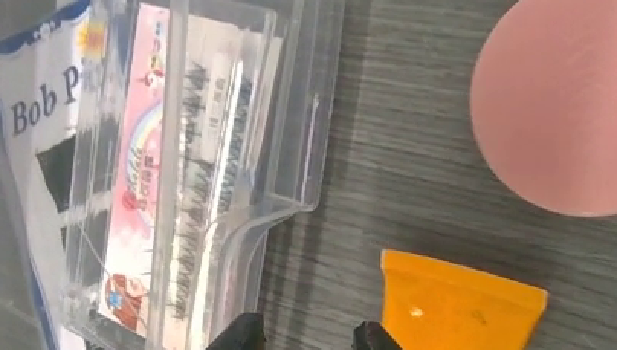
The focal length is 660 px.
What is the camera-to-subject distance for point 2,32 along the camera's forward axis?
0.905 feet

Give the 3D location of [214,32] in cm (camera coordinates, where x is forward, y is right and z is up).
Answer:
(19.7, -2.7, 4.0)

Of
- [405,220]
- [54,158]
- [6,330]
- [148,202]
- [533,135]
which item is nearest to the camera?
[533,135]

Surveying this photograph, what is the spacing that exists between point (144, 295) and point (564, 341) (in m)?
0.132

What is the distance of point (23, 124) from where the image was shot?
24.4 cm

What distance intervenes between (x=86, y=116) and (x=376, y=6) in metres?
0.104

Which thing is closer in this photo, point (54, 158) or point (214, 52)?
point (214, 52)

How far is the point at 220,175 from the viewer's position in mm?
201

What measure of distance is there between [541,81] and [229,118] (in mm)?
88

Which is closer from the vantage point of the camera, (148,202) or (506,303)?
(506,303)

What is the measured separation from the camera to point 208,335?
20.9cm

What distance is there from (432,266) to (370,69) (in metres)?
0.060

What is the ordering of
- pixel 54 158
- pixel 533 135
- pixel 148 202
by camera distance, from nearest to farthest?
pixel 533 135 < pixel 148 202 < pixel 54 158

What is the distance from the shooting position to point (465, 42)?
18.0 cm

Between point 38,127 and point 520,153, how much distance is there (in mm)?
168

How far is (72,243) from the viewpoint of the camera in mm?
236

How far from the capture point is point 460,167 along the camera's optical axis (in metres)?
0.182

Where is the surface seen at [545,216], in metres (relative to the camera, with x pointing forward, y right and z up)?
(0.171, 0.062, -0.011)

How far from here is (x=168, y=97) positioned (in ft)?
0.666

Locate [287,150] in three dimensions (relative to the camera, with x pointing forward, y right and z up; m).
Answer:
(0.203, -0.006, 0.007)

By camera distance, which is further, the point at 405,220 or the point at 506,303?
the point at 405,220

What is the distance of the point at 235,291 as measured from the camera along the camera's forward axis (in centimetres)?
21.3
